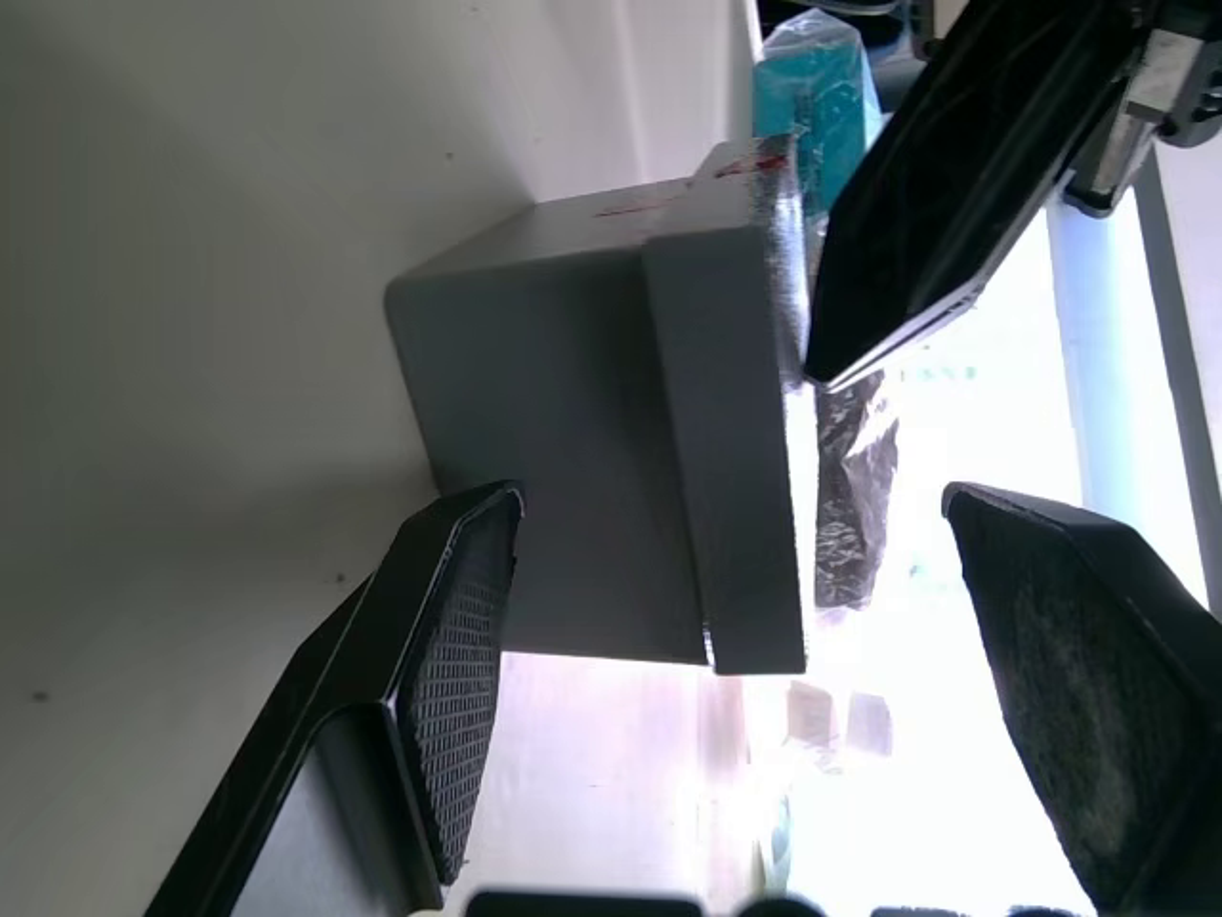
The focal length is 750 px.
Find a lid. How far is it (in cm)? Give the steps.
Position in the image: (986, 132)
Endpoints: (884, 130), (1023, 227)
Size in pixels = sqrt((1023 - 884)^2 + (227 - 130)^2) = 169 px
True size ≈ 2.6 cm
Depth = focal length * true size / size in pixels = 750 * 2.6 / 169 = 11.5 cm
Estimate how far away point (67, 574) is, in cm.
6.6
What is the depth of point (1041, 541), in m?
0.079
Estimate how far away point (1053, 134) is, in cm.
11.2
